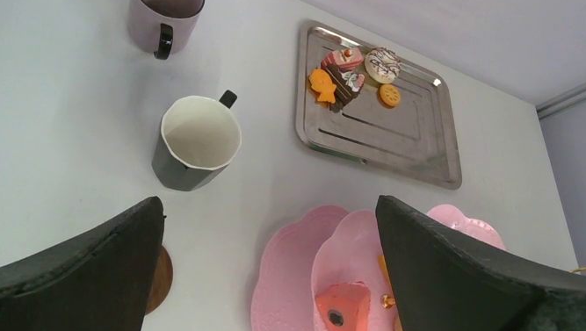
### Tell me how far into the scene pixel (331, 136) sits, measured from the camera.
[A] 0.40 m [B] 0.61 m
B

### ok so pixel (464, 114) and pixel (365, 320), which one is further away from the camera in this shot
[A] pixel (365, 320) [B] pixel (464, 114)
B

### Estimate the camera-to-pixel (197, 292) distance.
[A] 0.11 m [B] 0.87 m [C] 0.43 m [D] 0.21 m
C

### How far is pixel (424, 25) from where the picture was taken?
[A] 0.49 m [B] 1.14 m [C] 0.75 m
C

